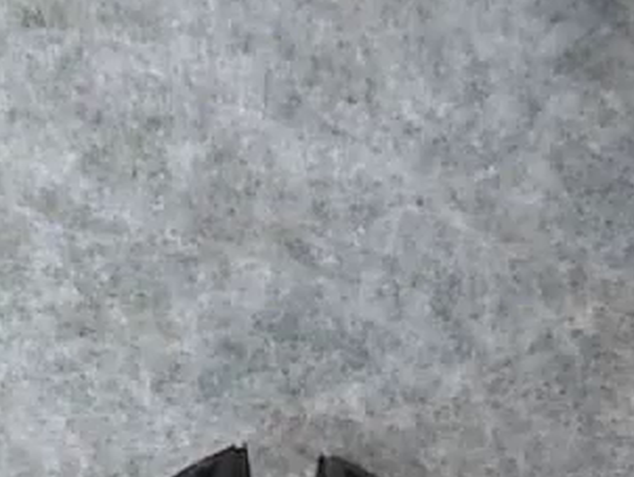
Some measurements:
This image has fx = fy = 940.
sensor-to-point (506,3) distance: 15.1 cm
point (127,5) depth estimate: 14.8 cm
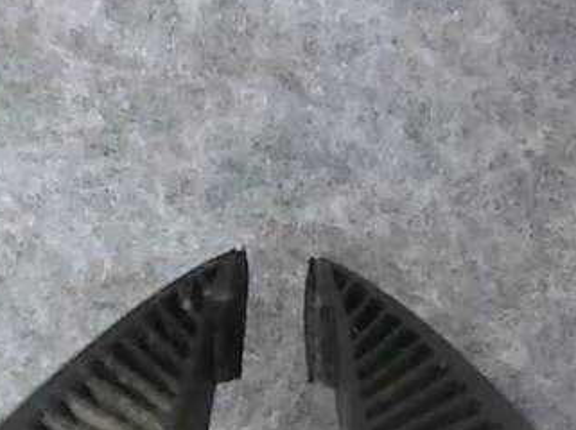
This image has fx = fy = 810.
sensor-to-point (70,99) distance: 13.9 cm
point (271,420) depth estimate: 13.9 cm
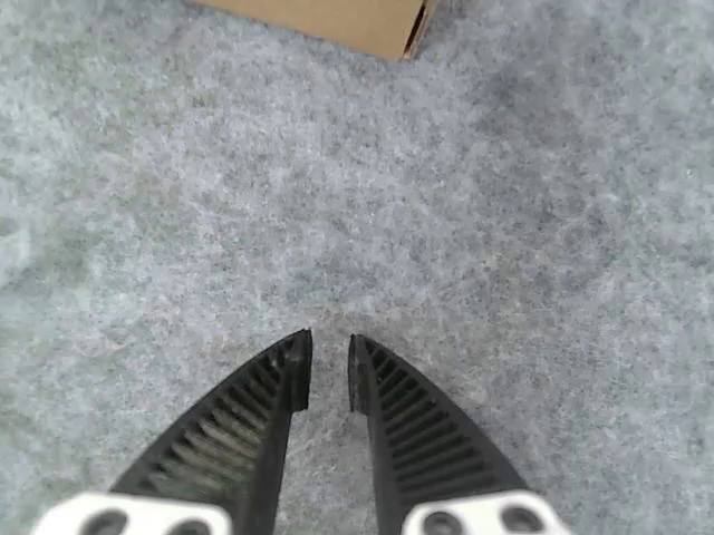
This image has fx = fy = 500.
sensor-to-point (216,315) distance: 13.6 cm
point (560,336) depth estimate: 14.4 cm
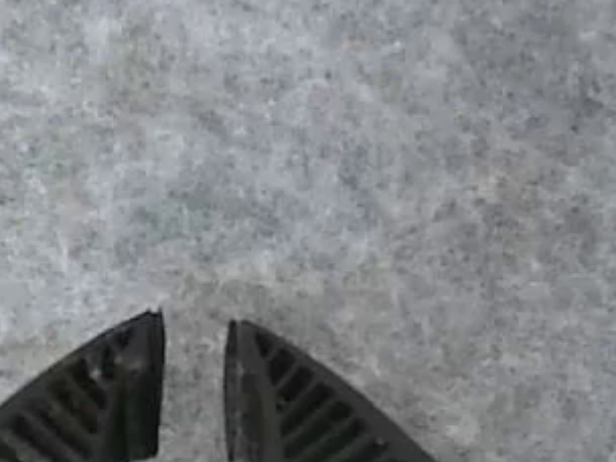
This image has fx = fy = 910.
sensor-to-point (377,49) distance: 14.5 cm
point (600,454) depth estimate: 14.6 cm
